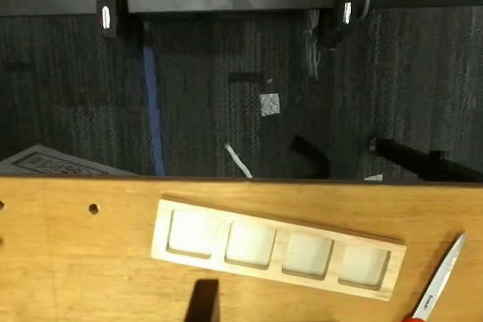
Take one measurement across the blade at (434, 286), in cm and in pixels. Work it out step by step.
Real size ≈ 8.8 cm
Endpoints: (418, 319), (464, 232)
Apparent size = √((464 - 418)² + (319 - 232)²) = 98 px
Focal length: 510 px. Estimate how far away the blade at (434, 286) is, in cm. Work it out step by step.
Depth = focal length × real size / apparent size = 510 × 8.8 / 98 = 45.8 cm
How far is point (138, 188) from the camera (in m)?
0.43
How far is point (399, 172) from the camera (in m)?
1.37
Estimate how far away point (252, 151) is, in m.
1.34
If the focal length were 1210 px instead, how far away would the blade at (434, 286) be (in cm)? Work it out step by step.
Depth = focal length × real size / apparent size = 1210 × 8.8 / 98 = 108.7 cm
